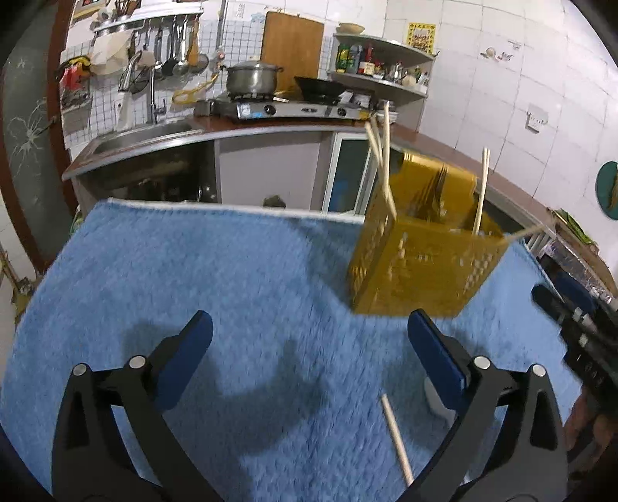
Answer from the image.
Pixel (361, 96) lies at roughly 150.8 cm from the camera.
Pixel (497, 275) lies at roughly 34.7 cm from the camera.
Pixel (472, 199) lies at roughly 23.7 cm from the camera.
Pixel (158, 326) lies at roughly 20.1 cm from the camera.
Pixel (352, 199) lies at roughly 149.6 cm from the camera.
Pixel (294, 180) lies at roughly 121.4 cm from the camera.
